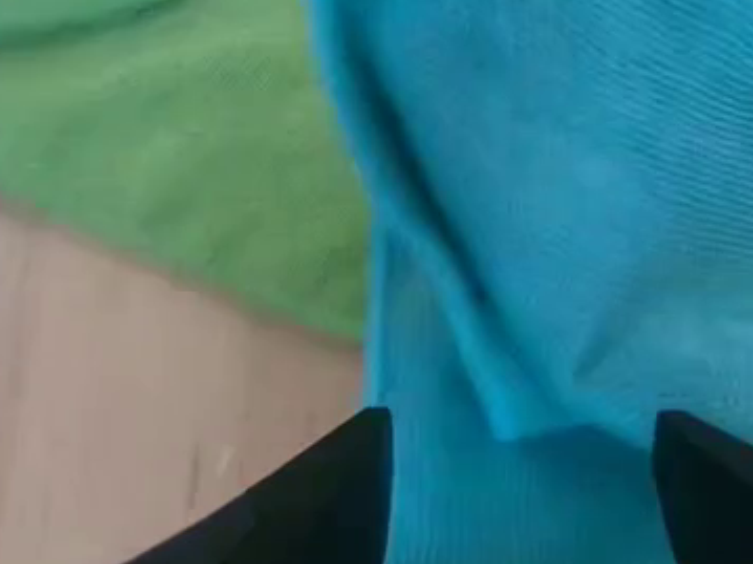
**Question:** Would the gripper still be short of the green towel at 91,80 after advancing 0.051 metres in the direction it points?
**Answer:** Yes

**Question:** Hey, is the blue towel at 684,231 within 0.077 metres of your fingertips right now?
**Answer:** Yes

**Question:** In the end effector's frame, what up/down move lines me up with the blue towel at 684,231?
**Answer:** Up 0.028 metres

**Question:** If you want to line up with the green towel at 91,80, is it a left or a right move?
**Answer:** Left

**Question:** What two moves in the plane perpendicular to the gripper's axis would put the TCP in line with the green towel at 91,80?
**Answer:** Left 0.121 metres, then up 0.056 metres

